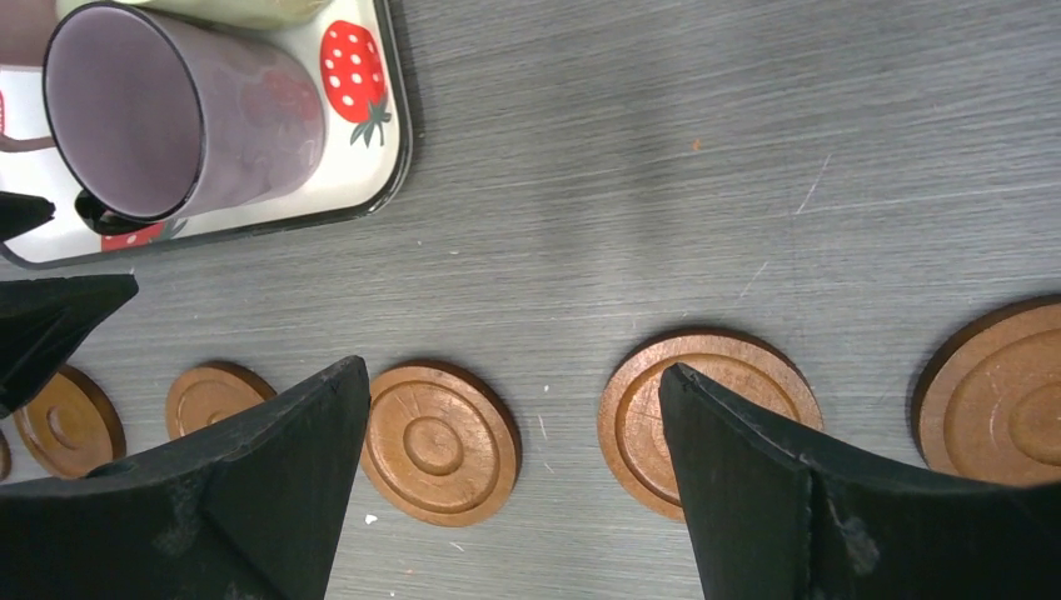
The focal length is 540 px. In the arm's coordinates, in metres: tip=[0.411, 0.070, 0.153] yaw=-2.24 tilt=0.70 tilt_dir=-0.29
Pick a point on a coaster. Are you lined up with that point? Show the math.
Coaster: at (439, 455)
Going straight down, the gripper lands at: (597, 281)
Offset right in the picture ≈ -0.094 m
Offset up in the picture ≈ -0.114 m
Picture right, in the arm's axes = (cos(yaw), sin(yaw)) = (cos(-2.24), sin(-2.24)) = (-0.620, -0.784)
Picture up, in the arm's axes = (-sin(yaw), cos(yaw)) = (0.784, -0.620)
Move = offset right × picture right + offset up × picture up = -0.094 × (-0.620, -0.784) + (-0.114) × (0.784, -0.620) = (-0.031, 0.144) m
New position = tip + move = (0.411, 0.070) + (-0.031, 0.144) = (0.380, 0.214) m
Length of the move = √((-0.031)² + 0.144²) = 0.147 m
Lined up (within 0.02 m)? 0.147 ≥ 0.02, so no
